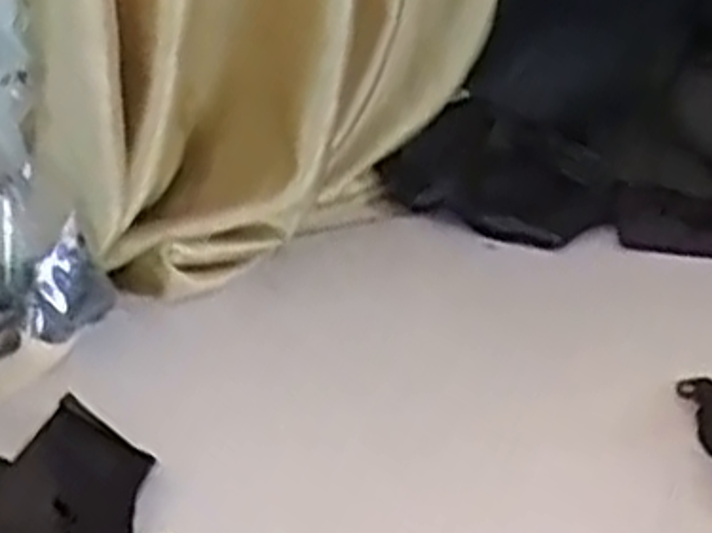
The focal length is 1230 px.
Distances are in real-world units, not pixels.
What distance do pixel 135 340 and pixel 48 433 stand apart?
0.244m

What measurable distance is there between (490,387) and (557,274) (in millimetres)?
165

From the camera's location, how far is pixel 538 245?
1187 mm

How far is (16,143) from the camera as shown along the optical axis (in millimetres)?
944

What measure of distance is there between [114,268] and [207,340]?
0.360 feet

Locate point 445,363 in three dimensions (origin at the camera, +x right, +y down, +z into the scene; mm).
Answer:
(96, 105, 1323)

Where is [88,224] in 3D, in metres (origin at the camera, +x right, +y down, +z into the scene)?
(-0.224, -0.035, 1.022)

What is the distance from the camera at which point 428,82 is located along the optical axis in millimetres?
1168

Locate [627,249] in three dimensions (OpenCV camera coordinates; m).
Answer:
(0.262, -0.016, 1.193)

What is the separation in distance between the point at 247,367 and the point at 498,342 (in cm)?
27.1

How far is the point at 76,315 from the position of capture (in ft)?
3.272

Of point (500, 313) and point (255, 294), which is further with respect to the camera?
point (500, 313)

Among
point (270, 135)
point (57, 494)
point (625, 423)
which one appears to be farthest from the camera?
point (270, 135)

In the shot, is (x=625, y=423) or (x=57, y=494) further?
(x=625, y=423)

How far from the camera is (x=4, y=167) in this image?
94.3cm

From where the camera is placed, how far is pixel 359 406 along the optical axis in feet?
4.418

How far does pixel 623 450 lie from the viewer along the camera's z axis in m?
0.915

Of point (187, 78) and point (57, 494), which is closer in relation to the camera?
point (57, 494)

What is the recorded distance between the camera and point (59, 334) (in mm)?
965

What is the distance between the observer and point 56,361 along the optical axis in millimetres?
962

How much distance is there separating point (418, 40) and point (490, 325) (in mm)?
312

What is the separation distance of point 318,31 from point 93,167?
0.715 ft

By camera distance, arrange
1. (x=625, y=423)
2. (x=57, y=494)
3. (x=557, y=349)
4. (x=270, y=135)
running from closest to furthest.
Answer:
1. (x=57, y=494)
2. (x=625, y=423)
3. (x=270, y=135)
4. (x=557, y=349)
